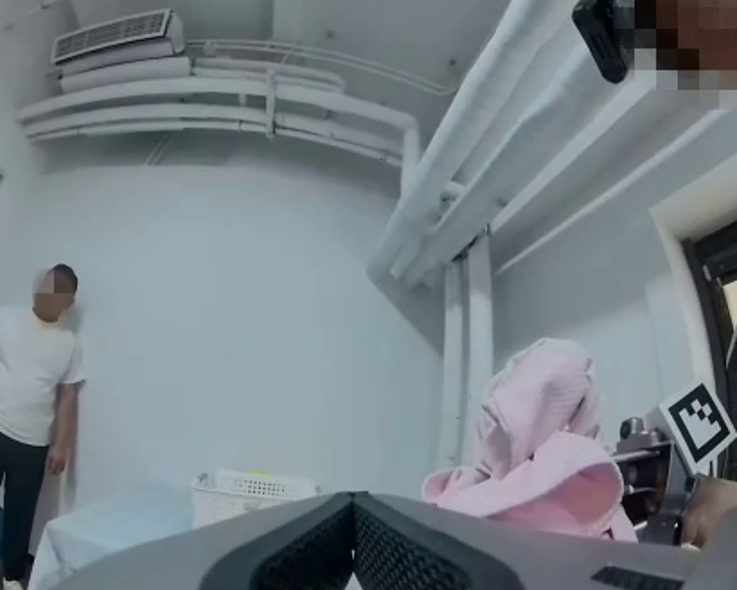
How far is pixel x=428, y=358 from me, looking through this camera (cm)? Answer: 136.4
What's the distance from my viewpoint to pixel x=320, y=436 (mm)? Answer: 1077
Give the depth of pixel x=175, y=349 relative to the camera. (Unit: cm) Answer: 105.7
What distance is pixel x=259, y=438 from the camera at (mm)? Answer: 1005
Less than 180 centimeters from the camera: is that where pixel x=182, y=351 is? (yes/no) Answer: Yes
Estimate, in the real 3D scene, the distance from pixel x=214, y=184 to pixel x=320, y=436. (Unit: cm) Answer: 151.1
